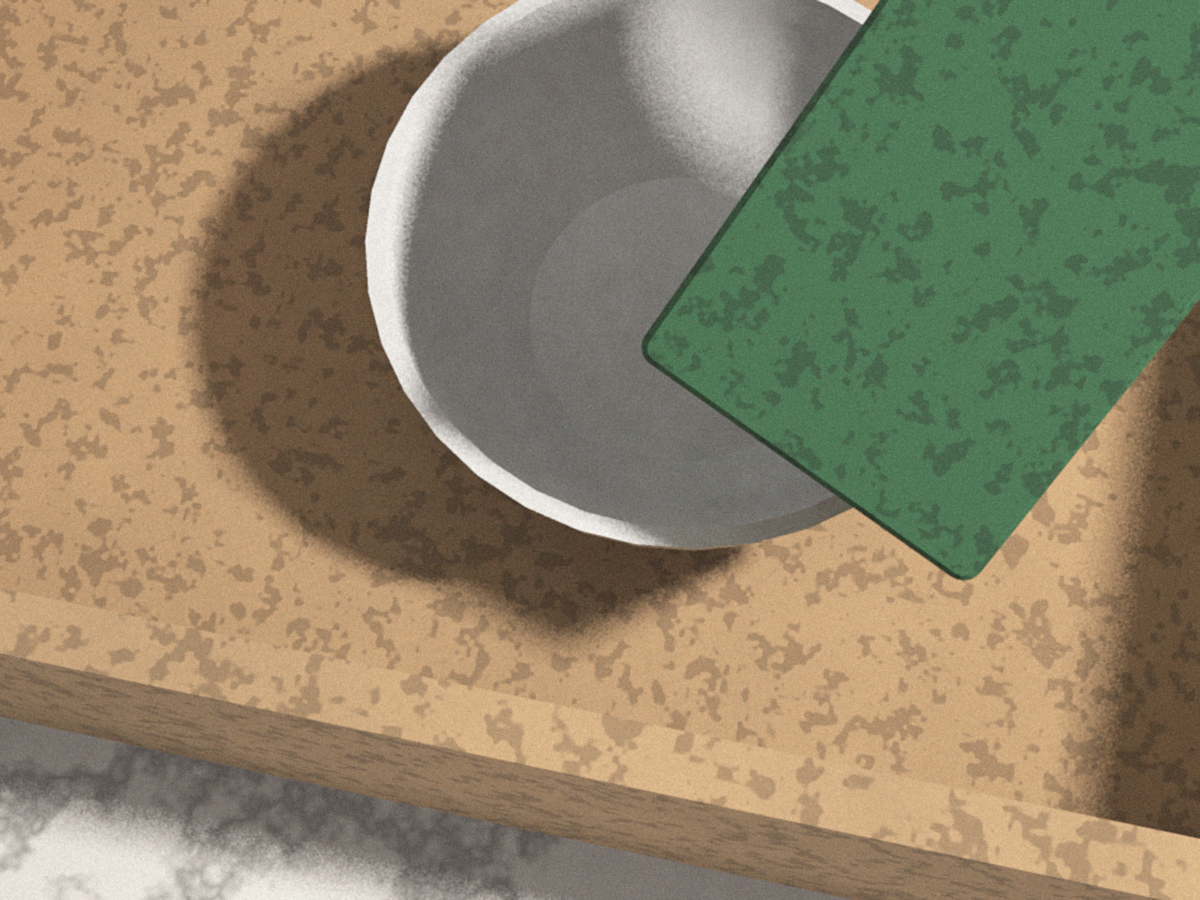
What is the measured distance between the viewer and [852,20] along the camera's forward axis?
308 millimetres

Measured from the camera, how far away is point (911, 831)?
231 mm

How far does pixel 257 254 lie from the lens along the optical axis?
336 mm

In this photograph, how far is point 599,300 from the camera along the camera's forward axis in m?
0.328

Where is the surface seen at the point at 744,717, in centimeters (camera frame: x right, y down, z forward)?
(2.4, 4.5, 30.8)

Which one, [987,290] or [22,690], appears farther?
[22,690]

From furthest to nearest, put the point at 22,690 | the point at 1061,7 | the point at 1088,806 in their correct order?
the point at 1088,806, the point at 22,690, the point at 1061,7

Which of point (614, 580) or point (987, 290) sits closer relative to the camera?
point (987, 290)

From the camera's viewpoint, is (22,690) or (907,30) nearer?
(907,30)

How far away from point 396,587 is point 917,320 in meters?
0.113

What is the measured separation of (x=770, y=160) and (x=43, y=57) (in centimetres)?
17.0

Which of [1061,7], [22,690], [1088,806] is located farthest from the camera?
[1088,806]

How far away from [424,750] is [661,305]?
11.3 cm

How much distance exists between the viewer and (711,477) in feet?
1.029

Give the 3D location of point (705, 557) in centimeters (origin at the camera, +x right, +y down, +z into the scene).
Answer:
(1.8, 1.8, 31.7)

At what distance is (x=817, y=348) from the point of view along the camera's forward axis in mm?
247

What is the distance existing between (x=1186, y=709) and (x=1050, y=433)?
0.283 feet

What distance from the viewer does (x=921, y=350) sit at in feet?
0.804

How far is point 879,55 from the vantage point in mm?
237

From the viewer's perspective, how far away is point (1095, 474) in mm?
321

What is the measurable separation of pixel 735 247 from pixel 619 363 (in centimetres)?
8.0

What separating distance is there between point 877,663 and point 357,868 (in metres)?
0.093

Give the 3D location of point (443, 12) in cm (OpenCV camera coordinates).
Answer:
(-3.0, -8.3, 35.1)
